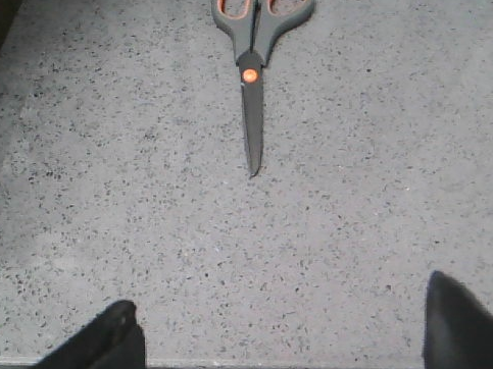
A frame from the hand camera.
### Vertical offset of the scissors w.r.t. gripper axis, tool frame. Reply in plain English.
The TCP, moving up or down in the tool frame to center on the scissors, needs to go 5 centimeters up.

### Do we move right or left to line up with the scissors? Reply in plain English.
For alignment with the scissors, the direction of travel is left.

